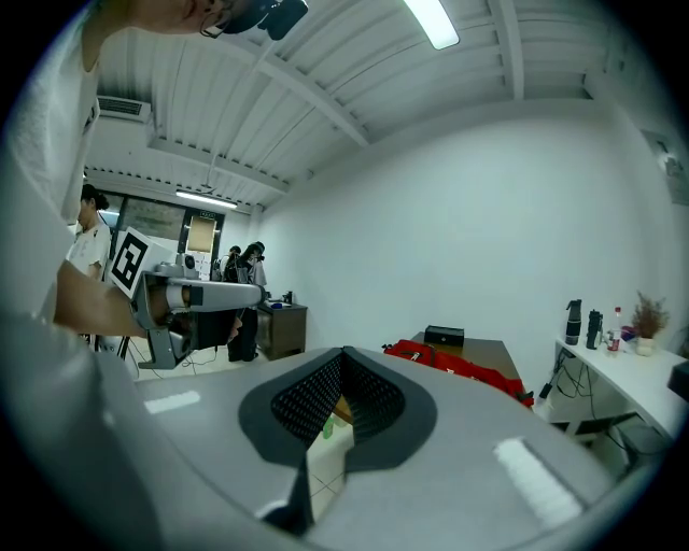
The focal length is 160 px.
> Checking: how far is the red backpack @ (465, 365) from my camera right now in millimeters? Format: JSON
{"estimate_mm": 424}
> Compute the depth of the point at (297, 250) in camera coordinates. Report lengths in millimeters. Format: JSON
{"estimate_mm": 2326}
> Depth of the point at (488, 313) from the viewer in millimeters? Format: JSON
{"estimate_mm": 836}
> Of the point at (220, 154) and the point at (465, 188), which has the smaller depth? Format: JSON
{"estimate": "point at (465, 188)"}
